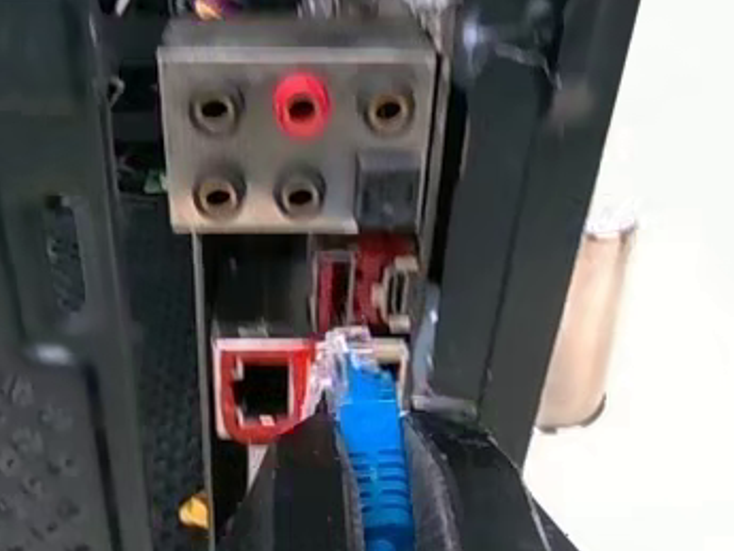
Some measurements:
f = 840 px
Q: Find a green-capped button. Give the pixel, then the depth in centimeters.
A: green-capped button not found
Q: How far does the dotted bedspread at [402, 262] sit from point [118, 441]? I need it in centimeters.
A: not in frame
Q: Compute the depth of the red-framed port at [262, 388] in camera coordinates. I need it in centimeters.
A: 14.7
